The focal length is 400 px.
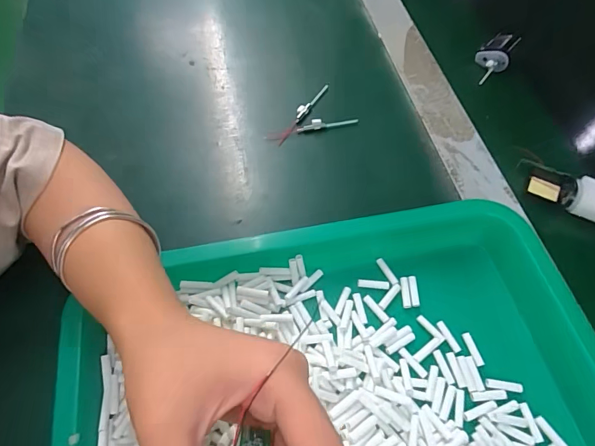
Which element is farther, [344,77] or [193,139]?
[344,77]

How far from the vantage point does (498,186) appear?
14.09 inches

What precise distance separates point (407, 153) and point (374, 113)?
2.36 inches

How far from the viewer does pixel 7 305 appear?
285mm

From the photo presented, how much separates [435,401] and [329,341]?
3.03 inches

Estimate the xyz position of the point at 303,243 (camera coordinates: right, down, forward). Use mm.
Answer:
(4, 14, 284)

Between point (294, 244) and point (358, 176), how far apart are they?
12.2 cm

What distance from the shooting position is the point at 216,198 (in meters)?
0.336

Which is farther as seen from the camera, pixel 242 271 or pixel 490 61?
pixel 490 61

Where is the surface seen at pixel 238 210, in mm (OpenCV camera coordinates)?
(-50, -10, 333)

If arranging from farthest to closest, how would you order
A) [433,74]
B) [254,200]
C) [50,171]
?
[433,74] → [254,200] → [50,171]

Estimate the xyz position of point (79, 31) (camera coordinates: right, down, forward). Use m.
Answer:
(-0.240, -0.211, 0.433)

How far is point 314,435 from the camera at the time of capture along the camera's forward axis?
0.139 m

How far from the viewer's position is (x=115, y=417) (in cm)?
24.0

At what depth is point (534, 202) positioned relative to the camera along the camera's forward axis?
0.366m

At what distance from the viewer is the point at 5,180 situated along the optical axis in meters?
0.238

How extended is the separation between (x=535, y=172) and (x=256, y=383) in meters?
0.347

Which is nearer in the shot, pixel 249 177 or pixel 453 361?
pixel 453 361

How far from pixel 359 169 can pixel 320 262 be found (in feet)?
0.386

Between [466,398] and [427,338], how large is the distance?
4.3 cm

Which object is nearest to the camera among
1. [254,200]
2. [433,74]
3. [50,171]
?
[50,171]

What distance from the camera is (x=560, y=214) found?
364 millimetres

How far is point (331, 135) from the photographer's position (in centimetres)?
38.5
